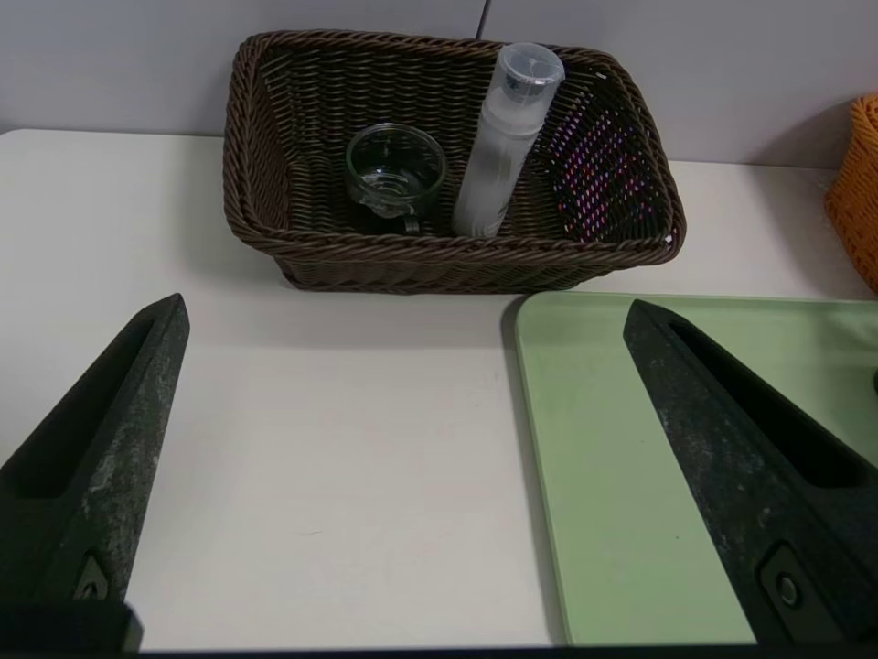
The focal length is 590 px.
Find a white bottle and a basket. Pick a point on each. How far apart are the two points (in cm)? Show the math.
White bottle: at (530, 70), depth ≈ 34.1 cm
Basket: at (595, 222), depth ≈ 45.7 cm
Difference in the image plane ≈ 10.7 cm
Depth difference = 45.7 - 34.1 = 11.6 cm
Distance = sqrt(difference in the image plane^2 + depth difference^2) = sqrt(10.7^2 + 11.6^2) = 15.8 cm
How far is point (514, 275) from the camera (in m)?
0.42
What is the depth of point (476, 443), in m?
0.40
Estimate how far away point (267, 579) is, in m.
0.34
